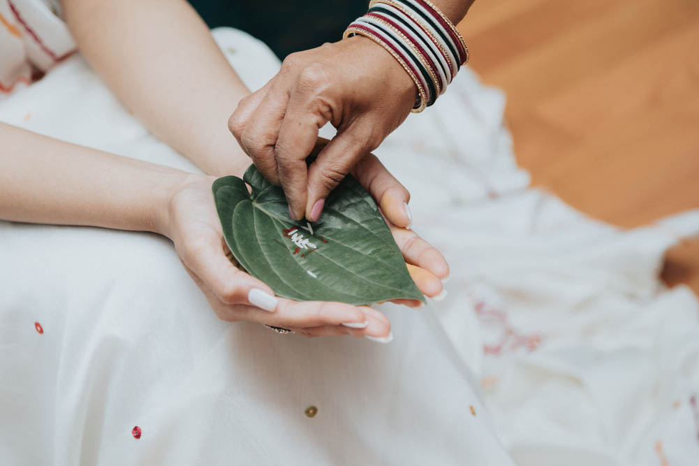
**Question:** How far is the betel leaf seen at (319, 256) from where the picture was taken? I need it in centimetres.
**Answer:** 56.7 centimetres

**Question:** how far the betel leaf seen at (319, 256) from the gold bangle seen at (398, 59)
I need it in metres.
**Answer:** 0.136 metres

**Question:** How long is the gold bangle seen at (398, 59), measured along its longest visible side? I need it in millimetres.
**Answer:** 70 millimetres

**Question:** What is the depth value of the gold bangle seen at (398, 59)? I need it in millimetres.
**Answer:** 595 millimetres

